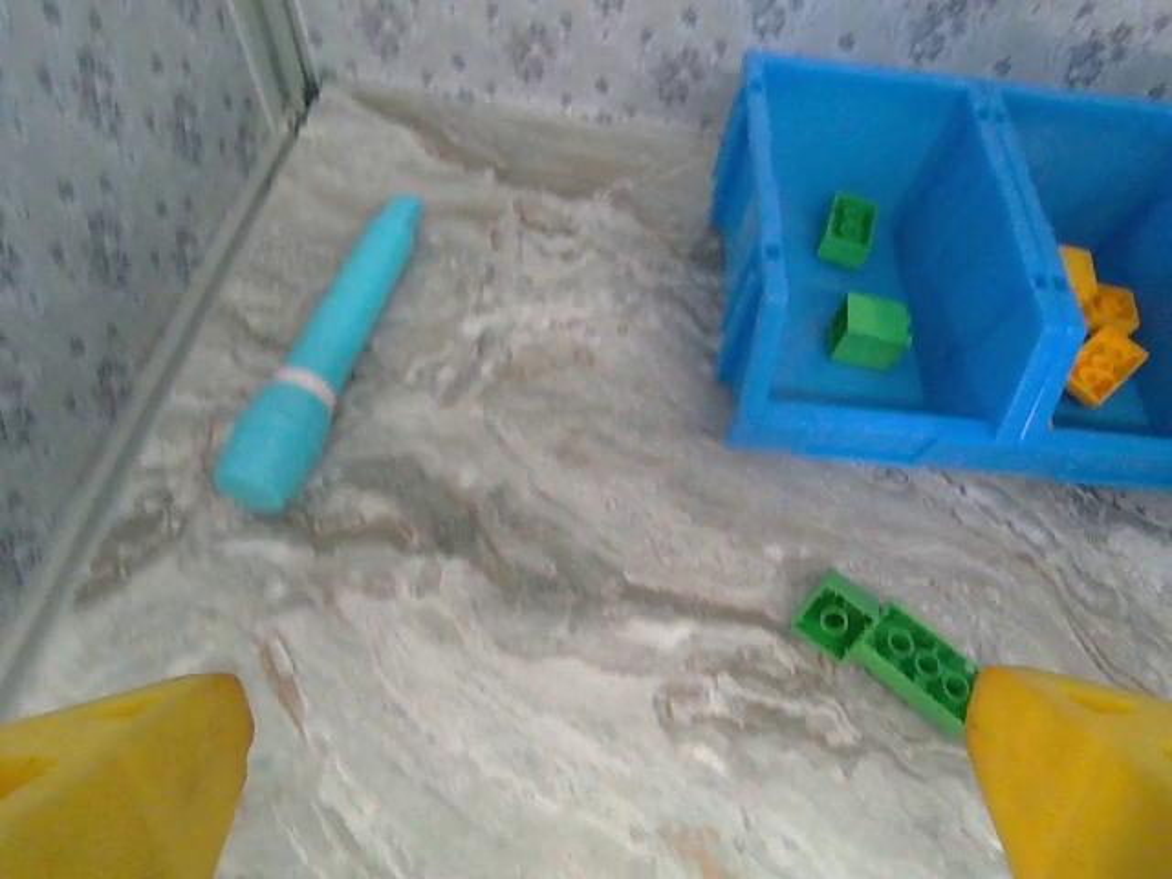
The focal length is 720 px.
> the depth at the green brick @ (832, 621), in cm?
37.1 centimetres.
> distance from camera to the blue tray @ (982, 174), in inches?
16.6 inches.
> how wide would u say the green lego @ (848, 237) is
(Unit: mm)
33 millimetres.
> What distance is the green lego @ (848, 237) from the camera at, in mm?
498 millimetres.
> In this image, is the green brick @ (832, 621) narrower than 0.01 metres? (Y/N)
N.
